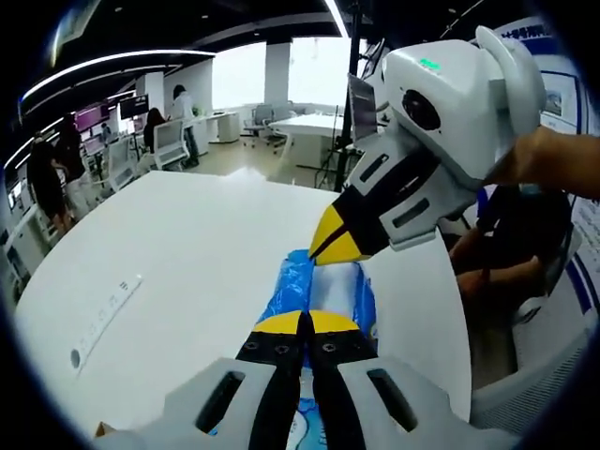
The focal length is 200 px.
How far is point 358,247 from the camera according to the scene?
12.8 centimetres

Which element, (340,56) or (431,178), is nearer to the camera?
(431,178)

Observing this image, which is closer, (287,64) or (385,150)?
(385,150)

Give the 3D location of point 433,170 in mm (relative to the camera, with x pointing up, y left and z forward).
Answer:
(33, -78, 101)

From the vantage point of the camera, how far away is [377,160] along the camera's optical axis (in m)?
0.130

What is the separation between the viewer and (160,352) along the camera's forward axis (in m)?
0.172

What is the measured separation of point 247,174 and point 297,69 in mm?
3058

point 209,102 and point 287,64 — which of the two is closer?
point 287,64

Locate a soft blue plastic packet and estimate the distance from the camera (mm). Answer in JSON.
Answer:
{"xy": [289, 284], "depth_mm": 149}

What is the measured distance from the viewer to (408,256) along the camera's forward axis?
35.4 cm

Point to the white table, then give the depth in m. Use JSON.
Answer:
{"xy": [187, 253], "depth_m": 0.334}

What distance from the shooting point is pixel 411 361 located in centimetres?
18.8

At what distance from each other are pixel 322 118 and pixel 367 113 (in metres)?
2.000

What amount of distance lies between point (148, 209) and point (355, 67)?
0.854 m

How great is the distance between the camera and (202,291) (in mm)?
271

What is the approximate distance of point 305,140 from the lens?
8.083ft

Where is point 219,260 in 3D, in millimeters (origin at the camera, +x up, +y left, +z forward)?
(-65, 156, 329)

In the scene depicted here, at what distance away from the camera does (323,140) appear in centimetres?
247.4

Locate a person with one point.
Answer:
(517, 244)

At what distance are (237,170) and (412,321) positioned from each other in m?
2.973
